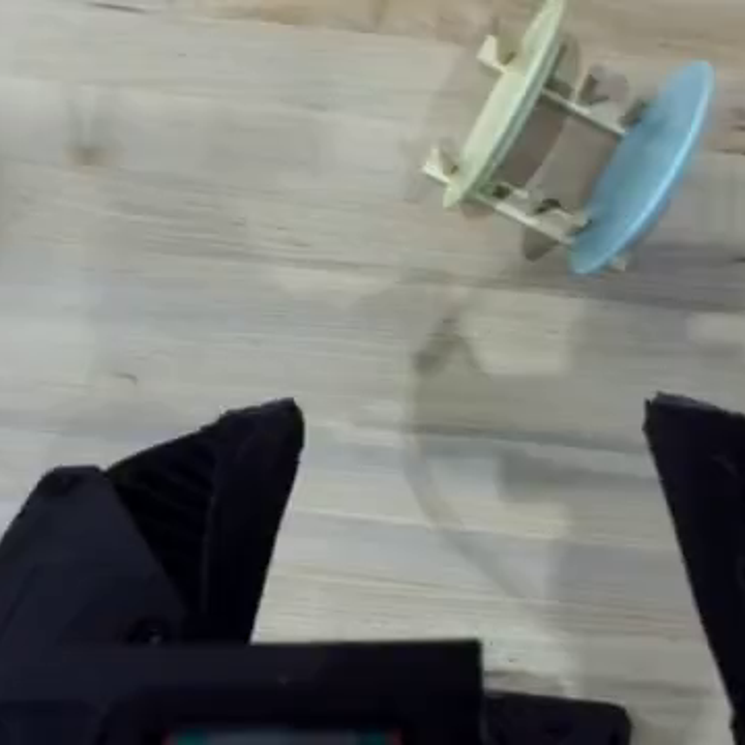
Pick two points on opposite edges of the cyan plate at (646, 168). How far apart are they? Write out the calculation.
Real size ≈ 10.7 cm
Edges: (593, 272), (697, 63)
Size in the image = √((697 − 593)² + (272 − 63)²) = 233 px
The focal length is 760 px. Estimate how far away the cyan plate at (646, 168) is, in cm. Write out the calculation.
Distance = focal length × real size ÷ size in the image = 760 × 10.7 ÷ 233 = 34.9 cm
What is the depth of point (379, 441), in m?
0.45
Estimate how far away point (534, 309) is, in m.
0.44
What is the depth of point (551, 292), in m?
0.44
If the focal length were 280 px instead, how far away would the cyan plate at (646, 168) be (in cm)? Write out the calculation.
Distance = focal length × real size ÷ size in the image = 280 × 10.7 ÷ 233 = 12.9 cm
